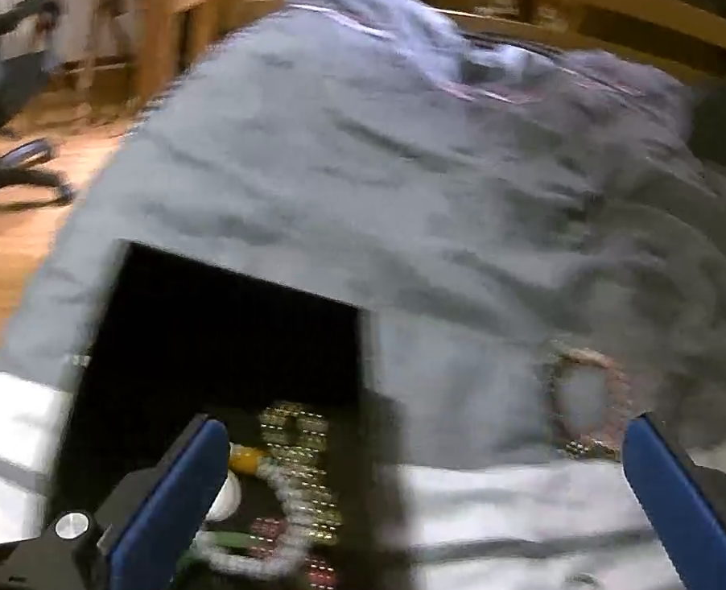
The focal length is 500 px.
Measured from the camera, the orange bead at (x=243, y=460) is 0.22 m away.
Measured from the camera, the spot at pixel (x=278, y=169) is 0.35 m away.
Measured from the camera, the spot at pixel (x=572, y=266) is 0.32 m away.
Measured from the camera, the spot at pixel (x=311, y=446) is 0.23 m away.
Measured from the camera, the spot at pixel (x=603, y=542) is 0.21 m away.
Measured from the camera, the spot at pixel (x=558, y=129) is 0.47 m away.
